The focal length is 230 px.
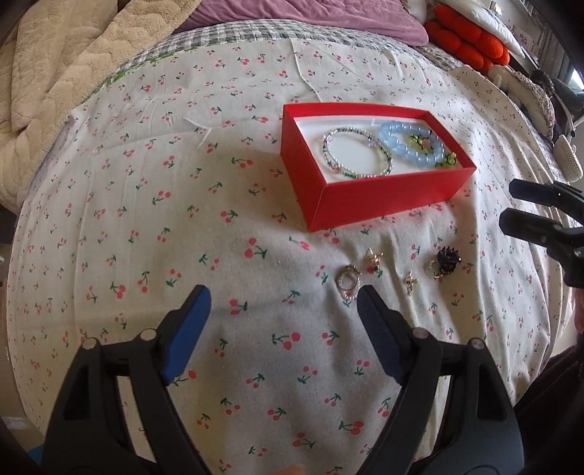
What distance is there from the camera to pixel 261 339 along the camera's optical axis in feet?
0.444

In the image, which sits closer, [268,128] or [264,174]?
[264,174]

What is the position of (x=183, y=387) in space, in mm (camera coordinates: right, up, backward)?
(-68, -108, -116)

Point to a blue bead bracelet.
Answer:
(410, 148)

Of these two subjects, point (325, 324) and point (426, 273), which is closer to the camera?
point (325, 324)

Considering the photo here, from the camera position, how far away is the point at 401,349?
0.208 feet

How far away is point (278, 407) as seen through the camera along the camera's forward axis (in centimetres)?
11.5

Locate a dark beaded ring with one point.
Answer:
(443,262)

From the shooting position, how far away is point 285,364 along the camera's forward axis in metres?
0.129

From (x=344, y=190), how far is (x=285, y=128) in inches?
3.25

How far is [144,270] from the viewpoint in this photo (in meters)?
0.152

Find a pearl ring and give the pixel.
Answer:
[349, 281]

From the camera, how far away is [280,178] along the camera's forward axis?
19.9cm

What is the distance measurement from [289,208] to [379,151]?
9.5 cm

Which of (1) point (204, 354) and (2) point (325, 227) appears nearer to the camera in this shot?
(1) point (204, 354)

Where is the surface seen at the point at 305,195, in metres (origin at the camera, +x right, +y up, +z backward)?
(0.017, 0.026, -0.166)

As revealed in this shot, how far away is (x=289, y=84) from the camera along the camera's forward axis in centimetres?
26.3

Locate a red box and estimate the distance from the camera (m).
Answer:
(386, 199), 0.159 m

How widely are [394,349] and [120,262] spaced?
198 millimetres

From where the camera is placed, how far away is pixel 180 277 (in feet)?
0.483

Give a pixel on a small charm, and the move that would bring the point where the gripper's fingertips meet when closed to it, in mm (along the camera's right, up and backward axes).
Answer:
(410,283), offset (108, -10, -32)

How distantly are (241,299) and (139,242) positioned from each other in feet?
0.330
